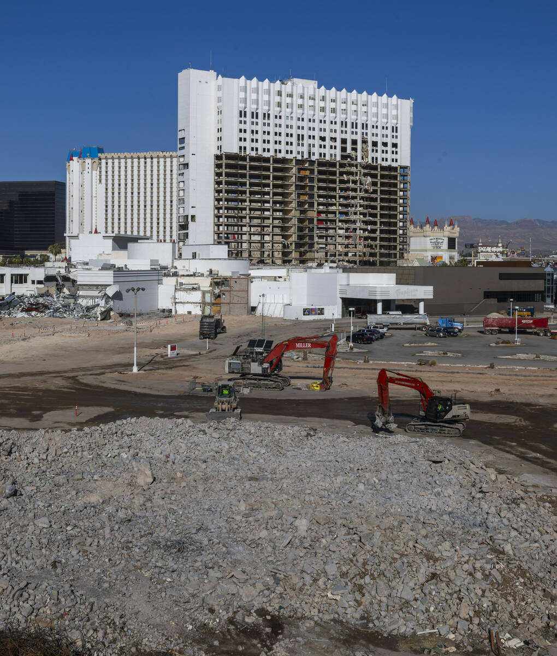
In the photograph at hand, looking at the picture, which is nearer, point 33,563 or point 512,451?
point 33,563

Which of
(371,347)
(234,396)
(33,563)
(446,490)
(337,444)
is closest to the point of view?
(33,563)

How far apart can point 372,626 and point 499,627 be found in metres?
3.35

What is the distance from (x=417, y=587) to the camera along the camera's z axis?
1973 centimetres

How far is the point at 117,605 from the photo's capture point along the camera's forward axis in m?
18.7

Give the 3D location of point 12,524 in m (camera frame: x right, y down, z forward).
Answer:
(-8.87, 6.55, 22.94)

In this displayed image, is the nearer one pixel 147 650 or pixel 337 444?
pixel 147 650

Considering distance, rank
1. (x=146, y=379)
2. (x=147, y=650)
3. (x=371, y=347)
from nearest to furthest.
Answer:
1. (x=147, y=650)
2. (x=146, y=379)
3. (x=371, y=347)

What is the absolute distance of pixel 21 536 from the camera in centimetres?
2205

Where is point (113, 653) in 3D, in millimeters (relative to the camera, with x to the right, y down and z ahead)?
(-4065, 8002, 16906)

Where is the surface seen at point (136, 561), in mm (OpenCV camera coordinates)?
(-4374, 7178, 21125)

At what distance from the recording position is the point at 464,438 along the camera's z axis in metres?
37.0

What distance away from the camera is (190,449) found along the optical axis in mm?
31219

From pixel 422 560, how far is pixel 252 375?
31.3 meters

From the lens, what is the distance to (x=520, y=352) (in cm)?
7419

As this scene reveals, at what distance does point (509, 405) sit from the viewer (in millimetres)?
46219

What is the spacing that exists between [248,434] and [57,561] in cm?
1418

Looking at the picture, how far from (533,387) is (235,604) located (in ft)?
132

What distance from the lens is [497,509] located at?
81.9 ft

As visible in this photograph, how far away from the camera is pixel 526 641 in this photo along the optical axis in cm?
1773

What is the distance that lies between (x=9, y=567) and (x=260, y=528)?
7.91 metres

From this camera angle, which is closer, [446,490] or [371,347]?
[446,490]

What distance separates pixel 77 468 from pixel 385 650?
16.0 meters
